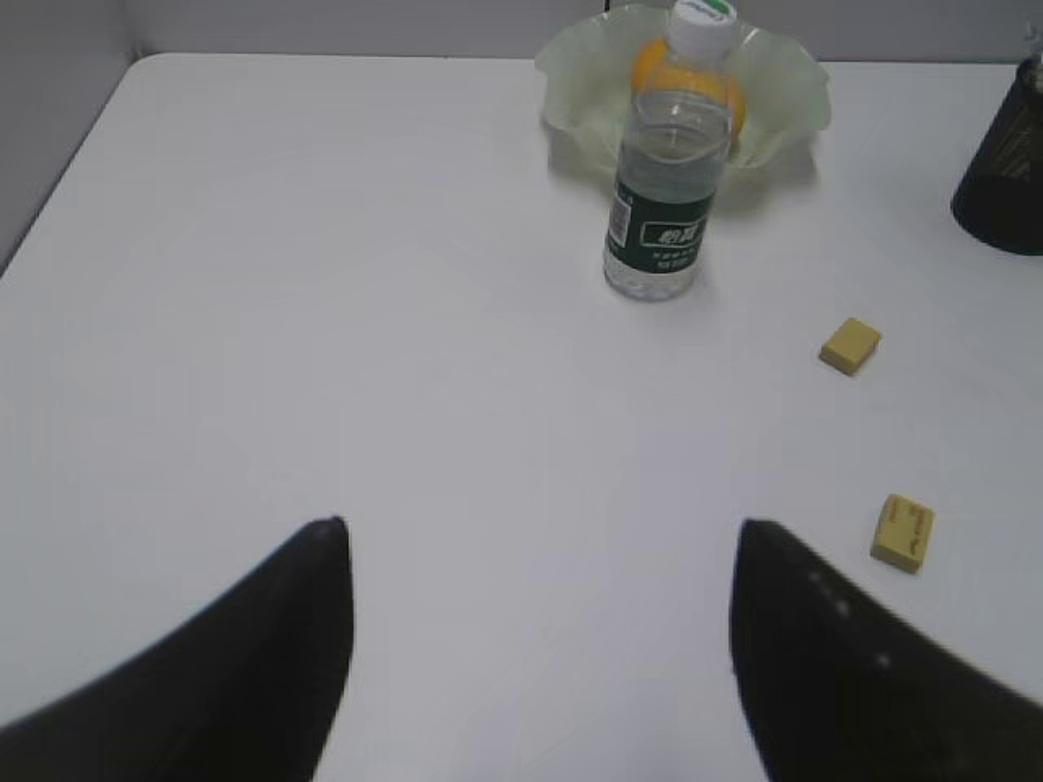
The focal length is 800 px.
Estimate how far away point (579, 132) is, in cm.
54.7
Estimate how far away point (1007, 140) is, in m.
0.513
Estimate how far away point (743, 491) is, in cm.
40.8
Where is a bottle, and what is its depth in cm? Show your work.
Pixel: (675, 145)
Edge pixels: (624, 137), (726, 160)
Size in pixels = sqrt((726 - 624)^2 + (160 - 137)^2) = 105 px
True size ≈ 5.6 cm
Depth = focal length * true size / size in pixels = 800 * 5.6 / 105 = 42.7 cm
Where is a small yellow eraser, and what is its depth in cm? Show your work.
Pixel: (903, 528)
Edge pixels: (893, 565), (914, 501)
Size in pixels = sqrt((914 - 893)^2 + (565 - 501)^2) = 67 px
True size ≈ 3.3 cm
Depth = focal length * true size / size in pixels = 800 * 3.3 / 67 = 39.4 cm
